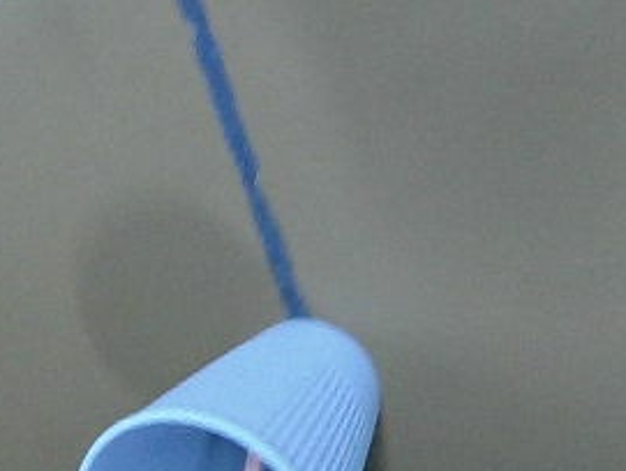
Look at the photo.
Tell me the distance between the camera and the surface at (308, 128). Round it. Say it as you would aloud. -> thirty-six centimetres
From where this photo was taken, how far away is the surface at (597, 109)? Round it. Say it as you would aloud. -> thirty-three centimetres
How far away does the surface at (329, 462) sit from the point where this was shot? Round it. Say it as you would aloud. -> twenty-nine centimetres
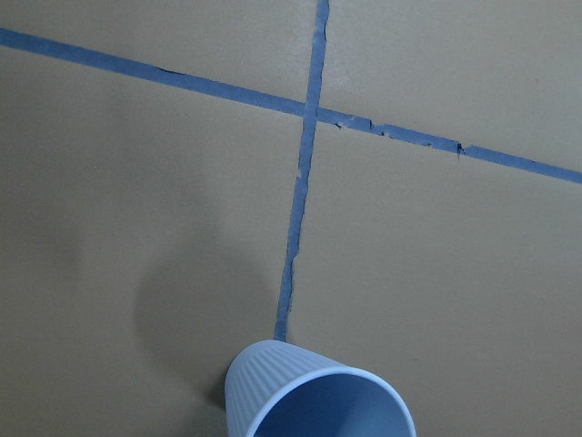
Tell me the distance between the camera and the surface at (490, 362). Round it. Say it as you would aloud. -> thirty-four centimetres
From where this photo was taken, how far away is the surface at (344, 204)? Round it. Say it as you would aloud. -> thirty centimetres
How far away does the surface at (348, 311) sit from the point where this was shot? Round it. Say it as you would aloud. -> thirty centimetres
